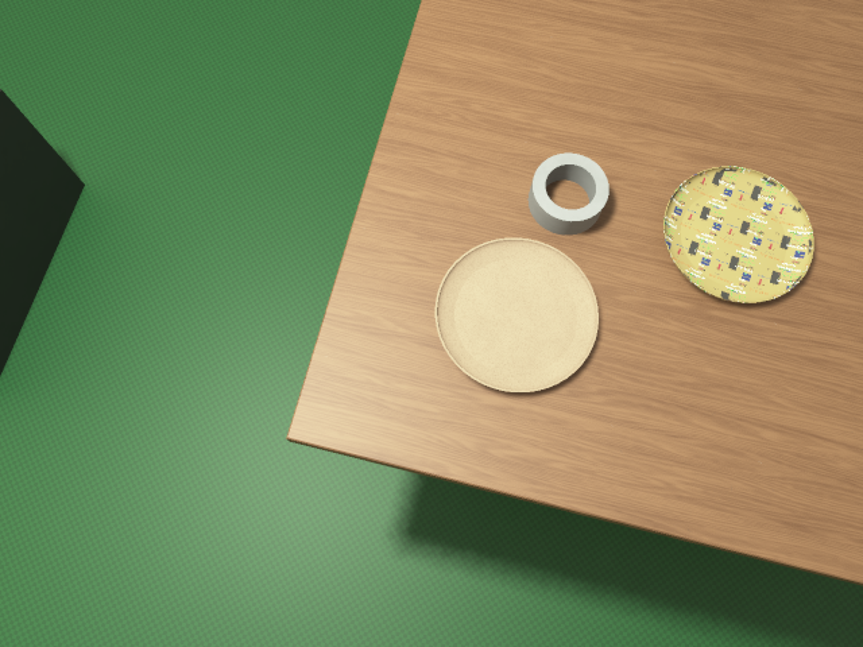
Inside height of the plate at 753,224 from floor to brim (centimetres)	2.0
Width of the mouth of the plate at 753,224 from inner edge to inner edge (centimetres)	22.3
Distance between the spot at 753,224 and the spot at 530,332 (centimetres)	39.2
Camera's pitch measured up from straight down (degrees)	18
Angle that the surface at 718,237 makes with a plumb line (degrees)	90
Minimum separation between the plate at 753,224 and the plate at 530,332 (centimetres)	13.0
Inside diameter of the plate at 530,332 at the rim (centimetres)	23.1
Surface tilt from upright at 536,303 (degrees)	90
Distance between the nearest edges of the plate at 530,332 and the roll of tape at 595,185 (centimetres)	3.1
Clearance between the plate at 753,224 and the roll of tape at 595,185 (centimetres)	9.2
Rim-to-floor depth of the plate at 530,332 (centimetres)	1.4
